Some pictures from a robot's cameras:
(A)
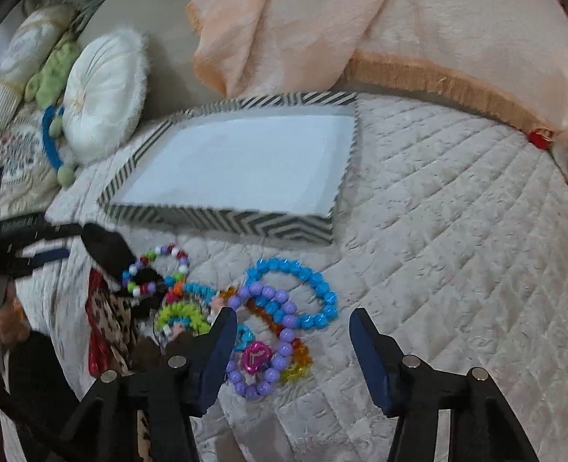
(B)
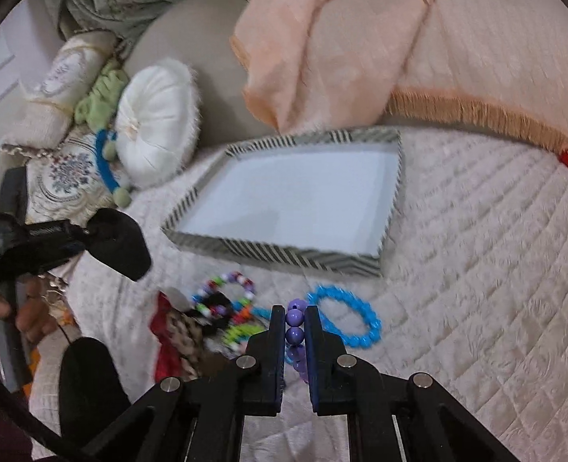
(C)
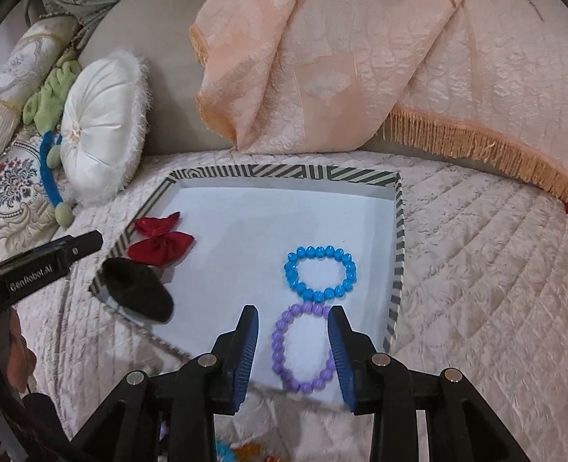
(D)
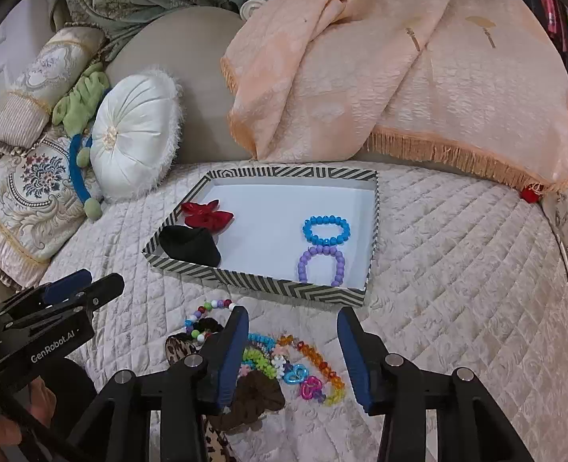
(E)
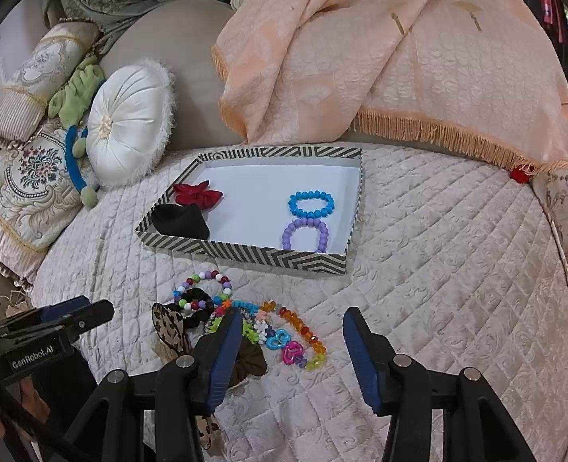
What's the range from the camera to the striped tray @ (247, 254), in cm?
28 cm
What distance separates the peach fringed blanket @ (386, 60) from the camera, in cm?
33 cm
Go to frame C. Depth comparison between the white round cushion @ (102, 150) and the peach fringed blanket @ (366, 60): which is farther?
the white round cushion
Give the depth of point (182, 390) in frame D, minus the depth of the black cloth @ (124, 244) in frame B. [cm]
-13 cm
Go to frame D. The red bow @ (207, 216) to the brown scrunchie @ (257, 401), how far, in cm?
29 cm
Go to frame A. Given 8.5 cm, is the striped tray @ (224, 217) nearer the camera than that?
no
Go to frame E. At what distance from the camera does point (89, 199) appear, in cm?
56 cm
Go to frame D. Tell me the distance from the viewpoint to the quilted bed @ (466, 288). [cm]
23 cm
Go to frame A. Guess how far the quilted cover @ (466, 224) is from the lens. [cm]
18 cm
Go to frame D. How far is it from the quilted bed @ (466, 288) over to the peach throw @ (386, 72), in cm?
36 cm
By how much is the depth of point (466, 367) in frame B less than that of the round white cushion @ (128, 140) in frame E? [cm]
38 cm
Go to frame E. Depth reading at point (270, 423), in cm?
16 cm
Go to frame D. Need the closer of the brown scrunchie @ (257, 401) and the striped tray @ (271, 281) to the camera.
the brown scrunchie
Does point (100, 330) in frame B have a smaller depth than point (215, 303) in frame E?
no
